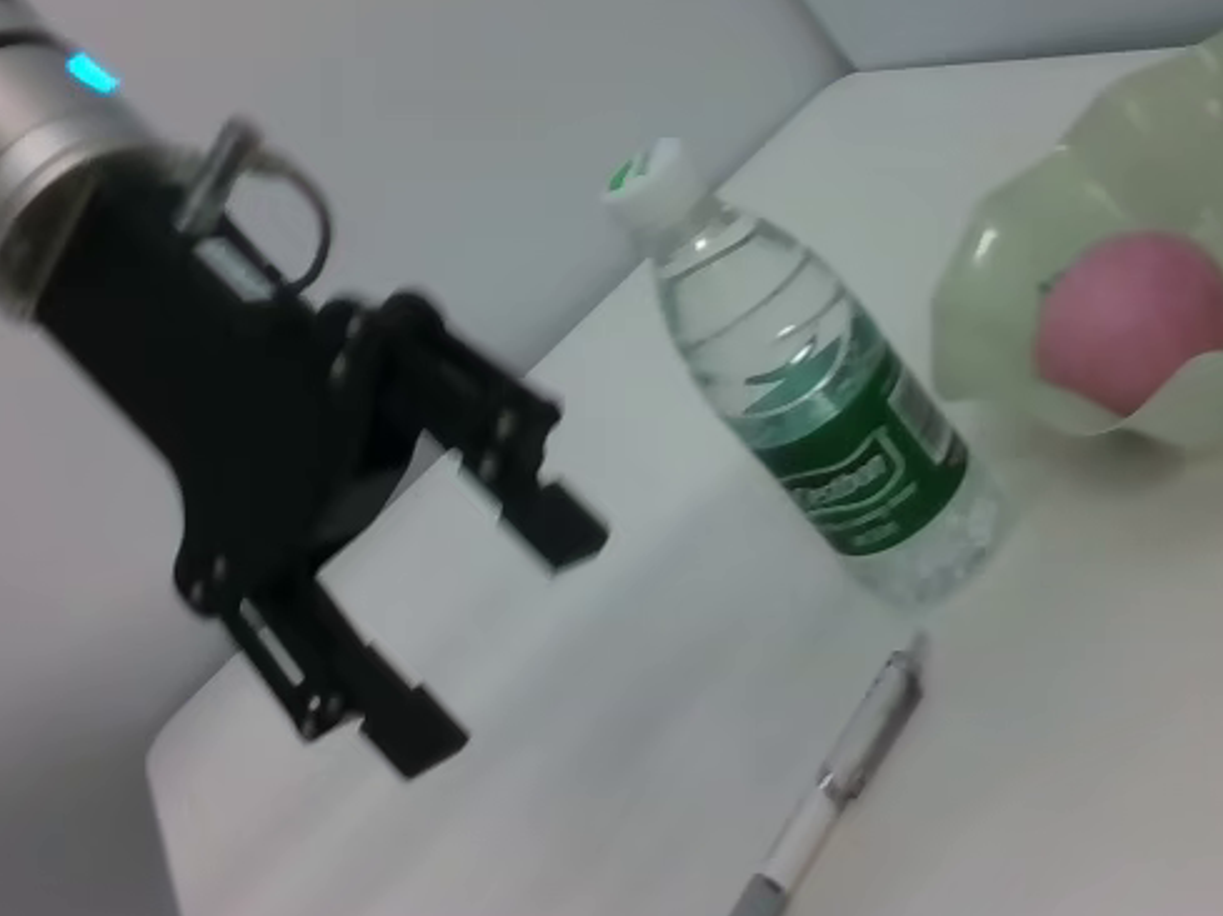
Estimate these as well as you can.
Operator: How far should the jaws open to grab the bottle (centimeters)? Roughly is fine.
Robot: approx. 6 cm
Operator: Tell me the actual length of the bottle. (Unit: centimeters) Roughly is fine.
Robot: approx. 18 cm
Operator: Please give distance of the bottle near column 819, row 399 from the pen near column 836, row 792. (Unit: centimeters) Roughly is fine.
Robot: approx. 12 cm
